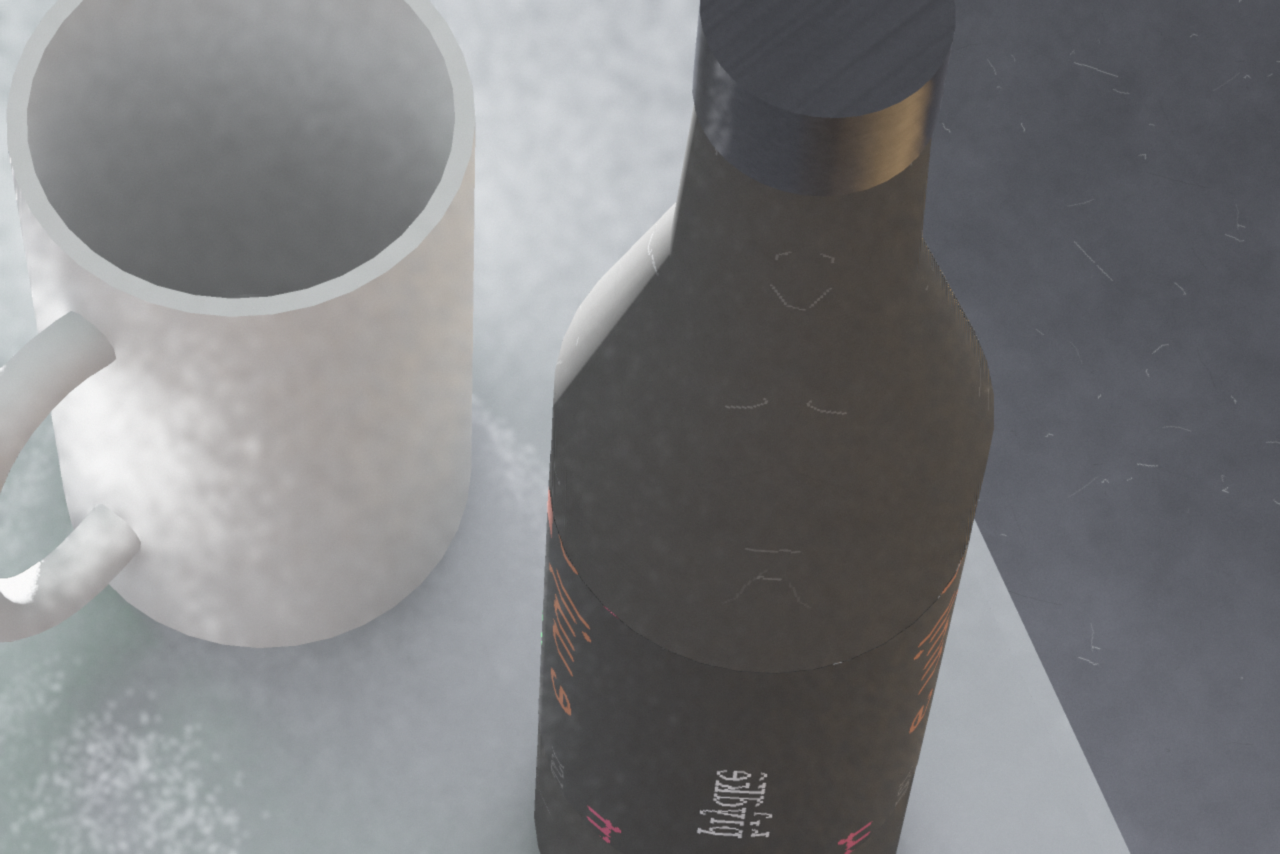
From where this photo was taken, how far away is point <277, 252> (centimetres)? 73.1
distance from camera to point <1266, 445> (centimetres)? 207.1
camera to the bottle near <764, 461> distance pls
Measure in centimetres. 55.3
Can you estimate how far the bottle near <764, 461> is from point <160, 685> (centimetres)? 18.8
How far is point <1239, 356> from where the picture was taken (centimetres)? 209.5
